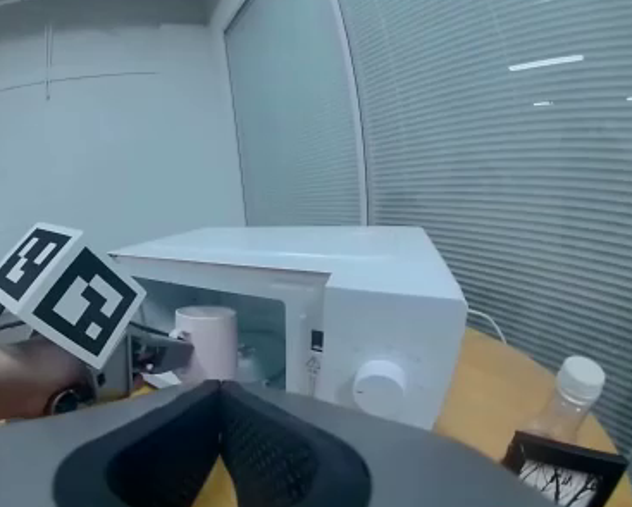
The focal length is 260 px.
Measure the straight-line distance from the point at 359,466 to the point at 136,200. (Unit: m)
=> 1.92
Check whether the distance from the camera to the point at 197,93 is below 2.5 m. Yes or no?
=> Yes
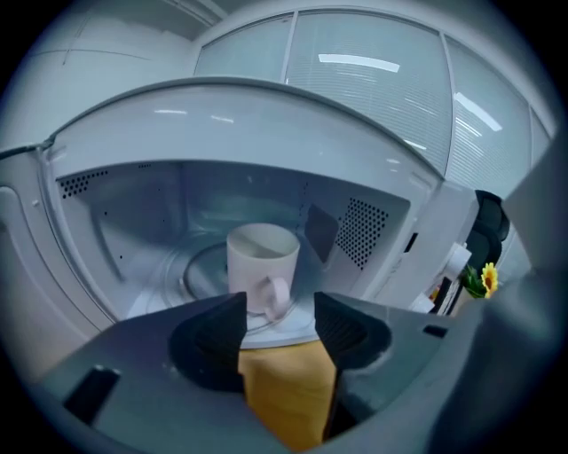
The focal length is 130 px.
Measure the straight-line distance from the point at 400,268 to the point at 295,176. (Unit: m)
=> 0.27
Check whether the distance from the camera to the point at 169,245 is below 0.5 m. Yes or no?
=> Yes
